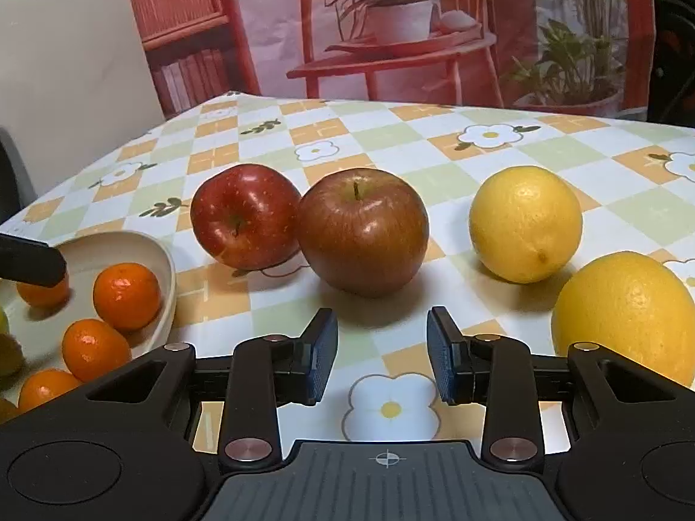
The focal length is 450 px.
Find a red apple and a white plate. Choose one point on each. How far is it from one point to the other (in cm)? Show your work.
Red apple: pixel (360, 224), depth ~ 20.0 cm
White plate: pixel (38, 331), depth ~ 22.2 cm
Difference across the image ~ 22.4 cm
Depth difference = 22.2 - 20.0 = 2.2 cm
Straight-line distance = sqrt(difference across the image**2 + depth difference**2) = sqrt(22.4**2 + 2.2**2) = 22.5 cm
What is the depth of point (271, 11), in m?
0.795
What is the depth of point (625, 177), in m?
0.289
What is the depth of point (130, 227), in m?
0.333
